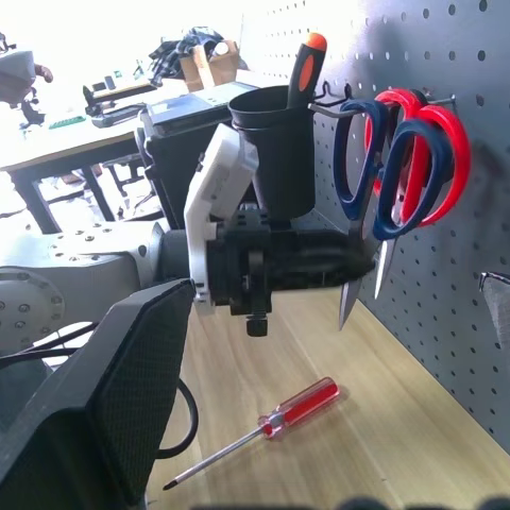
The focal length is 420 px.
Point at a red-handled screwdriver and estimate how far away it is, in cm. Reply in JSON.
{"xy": [323, 392], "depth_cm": 41.4}
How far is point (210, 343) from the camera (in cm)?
54.1
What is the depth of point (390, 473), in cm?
34.5
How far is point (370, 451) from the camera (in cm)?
36.5
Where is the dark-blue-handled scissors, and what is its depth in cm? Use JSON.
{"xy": [354, 202], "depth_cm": 29.1}
